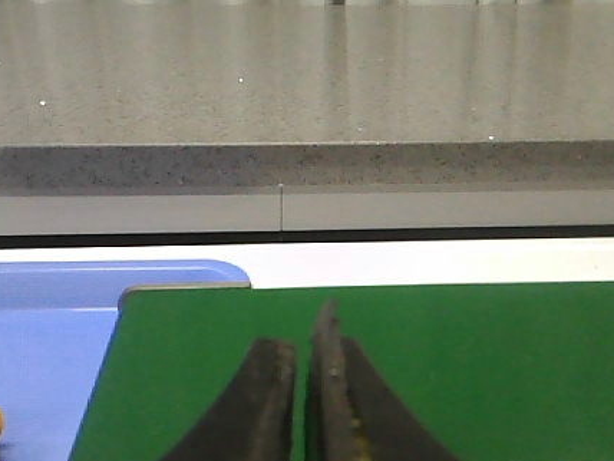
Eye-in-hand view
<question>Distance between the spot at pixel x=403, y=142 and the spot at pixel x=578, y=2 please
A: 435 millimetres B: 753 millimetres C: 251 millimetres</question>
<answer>B</answer>
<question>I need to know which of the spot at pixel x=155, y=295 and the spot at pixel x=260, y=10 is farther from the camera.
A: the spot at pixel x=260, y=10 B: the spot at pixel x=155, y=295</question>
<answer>A</answer>
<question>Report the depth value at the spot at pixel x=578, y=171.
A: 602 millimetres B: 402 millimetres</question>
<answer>A</answer>
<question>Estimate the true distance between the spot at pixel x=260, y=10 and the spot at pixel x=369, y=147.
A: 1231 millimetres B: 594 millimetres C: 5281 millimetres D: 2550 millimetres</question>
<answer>B</answer>
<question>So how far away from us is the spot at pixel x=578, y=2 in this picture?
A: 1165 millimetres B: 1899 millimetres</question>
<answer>A</answer>
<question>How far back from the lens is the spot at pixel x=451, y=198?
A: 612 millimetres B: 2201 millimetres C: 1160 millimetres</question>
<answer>A</answer>
